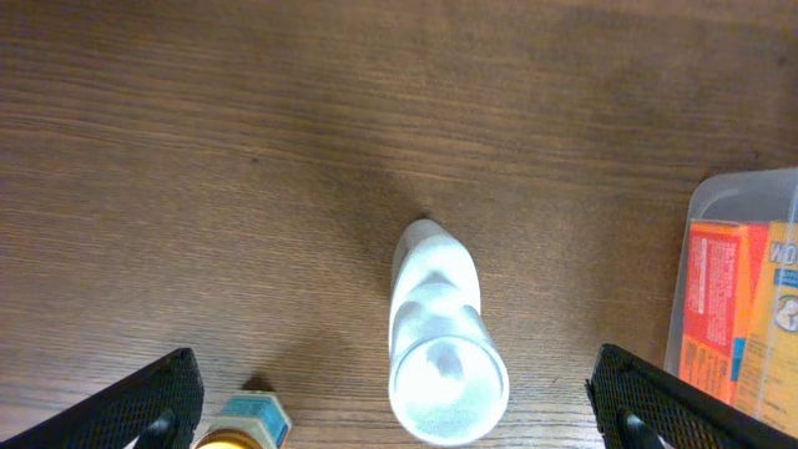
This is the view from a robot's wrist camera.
[request] After going 4.3 centimeters forward, am I still short of the orange box @ column 727, row 243? Answer yes or no.
[reply] yes
[request] In the left-right direction, how far is the orange box @ column 727, row 243 from the fingers? In centimeters, please. Leave out the unit. Count left as positive.
[reply] -16.6
